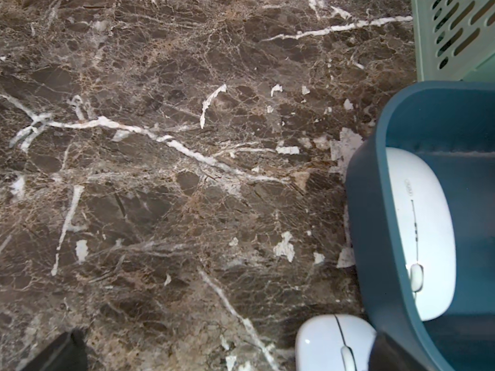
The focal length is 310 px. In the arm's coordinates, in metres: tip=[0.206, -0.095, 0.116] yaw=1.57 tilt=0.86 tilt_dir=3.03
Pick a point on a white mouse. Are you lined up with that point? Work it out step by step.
White mouse: at (420, 201)
Going straight down, the gripper lands at: (203, 327)
Offset right in the image ≈ 0.135 m
Offset up in the image ≈ 0.068 m
Image right, in the arm's axes = (cos(yaw), sin(yaw)) = (cos(1.57), sin(1.57)) = (0.001, 1.000)
Image up, in the arm's axes = (-sin(yaw), cos(yaw)) = (-1.000, 0.001)
Move = offset right * image right + offset up * image up = 0.135 * (0.001, 1.000) + 0.068 * (-1.000, 0.001) = (-0.068, 0.135) m
Goal = tip + move = (0.206, -0.095) + (-0.068, 0.135) = (0.138, 0.040) m
Distance to move = sqrt((-0.068)^2 + 0.135^2) = 0.151 m
Lined up (within 0.02 m)? 0.151 >= 0.02, so no
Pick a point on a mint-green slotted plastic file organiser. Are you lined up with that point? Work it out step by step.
Mint-green slotted plastic file organiser: at (479, 37)
Going straight down, the gripper lands at: (203, 327)
Offset right in the image ≈ 0.186 m
Offset up in the image ≈ 0.173 m
Image right, in the arm's axes = (cos(yaw), sin(yaw)) = (cos(1.57), sin(1.57)) = (0.001, 1.000)
Image up, in the arm's axes = (-sin(yaw), cos(yaw)) = (-1.000, 0.001)
Move = offset right * image right + offset up * image up = 0.186 * (0.001, 1.000) + 0.173 * (-1.000, 0.001) = (-0.173, 0.186) m
Goal = tip + move = (0.206, -0.095) + (-0.173, 0.186) = (0.033, 0.091) m
Distance to move = sqrt((-0.173)^2 + 0.186^2) = 0.254 m
Lined up (within 0.02 m)? 0.254 >= 0.02, so no
